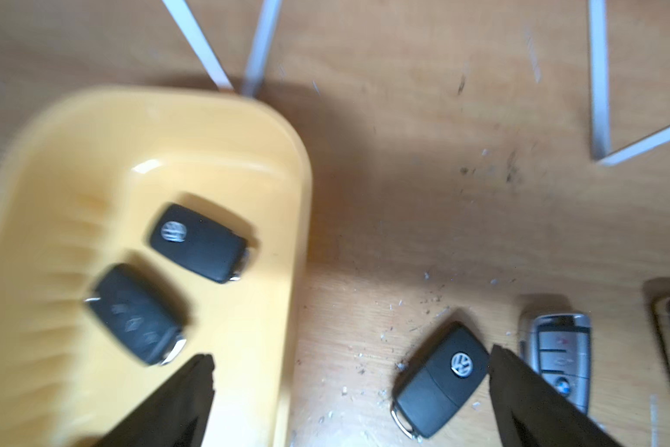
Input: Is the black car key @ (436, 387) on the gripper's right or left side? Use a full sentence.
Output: With respect to the fingers, the black car key @ (436, 387) is located on the right.
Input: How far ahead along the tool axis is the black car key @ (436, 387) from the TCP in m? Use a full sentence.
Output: Moving straight along its axis, the tool tip reaches the level of the black car key @ (436, 387) after 0.049 m.
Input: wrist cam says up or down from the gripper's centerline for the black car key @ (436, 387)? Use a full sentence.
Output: To be aimed dead at the black car key @ (436, 387), I should move in my camera view down.
